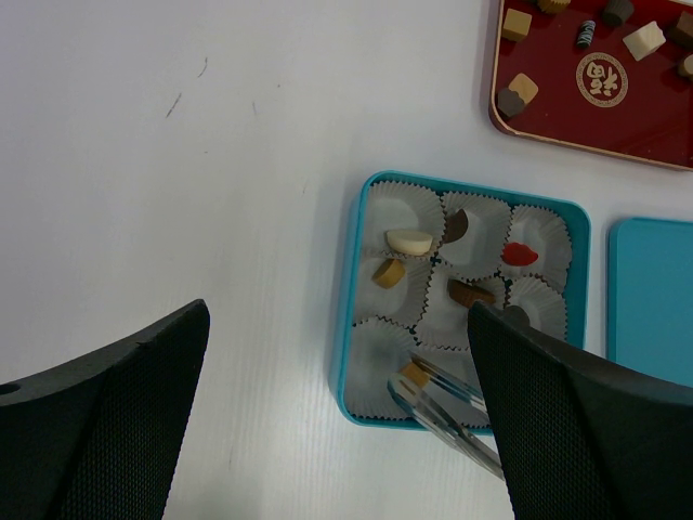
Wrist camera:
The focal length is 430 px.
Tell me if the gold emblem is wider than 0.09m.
no
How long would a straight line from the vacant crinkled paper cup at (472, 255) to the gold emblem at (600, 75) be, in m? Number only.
0.222
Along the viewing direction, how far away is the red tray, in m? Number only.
0.406
